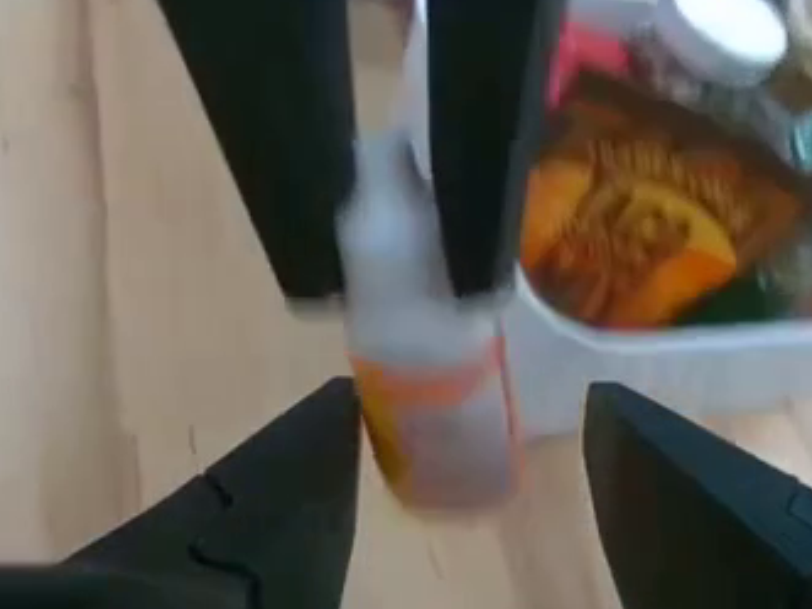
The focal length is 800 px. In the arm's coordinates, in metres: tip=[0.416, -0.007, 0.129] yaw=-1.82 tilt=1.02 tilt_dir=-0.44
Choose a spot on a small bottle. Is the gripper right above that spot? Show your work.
Small bottle: at (425, 340)
Where the gripper would land: (492, 407)
Error right in the image ≈ -0.016 m
Error up in the image ≈ -0.003 m
Image right, in the arm's axes = (cos(yaw), sin(yaw)) = (cos(-1.82), sin(-1.82)) = (-0.247, -0.969)
Image up, in the arm's axes = (-sin(yaw), cos(yaw)) = (0.969, -0.247)
Move = error right · image right + error up · image up = -0.016 · (-0.247, -0.969) + (-0.003) · (0.969, -0.247) = (0.001, 0.016) m
New position = tip + move = (0.416, -0.007) + (0.001, 0.016) = (0.417, 0.009) m
Distance to move = √(0.001² + 0.016²) = 0.016 m
Lined up (within 0.02 m)? 0.016 < 0.02, so yes
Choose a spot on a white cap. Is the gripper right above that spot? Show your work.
White cap: at (720, 20)
Where the gripper would land: (492, 407)
Error right in the image ≈ 0.104 m
Error up in the image ≈ 0.173 m
Image right, in the arm's axes = (cos(yaw), sin(yaw)) = (cos(-1.82), sin(-1.82)) = (-0.247, -0.969)
Image up, in the arm's axes = (-sin(yaw), cos(yaw)) = (0.969, -0.247)
Move = error right · image right + error up · image up = 0.104 · (-0.247, -0.969) + 0.173 · (0.969, -0.247) = (0.142, -0.144) m
New position = tip + move = (0.416, -0.007) + (0.142, -0.144) = (0.558, -0.151) m
Distance to move = √(0.142² + (-0.144)²) = 0.202 m
Lined up (within 0.02 m)? 0.202 ≥ 0.02, so no
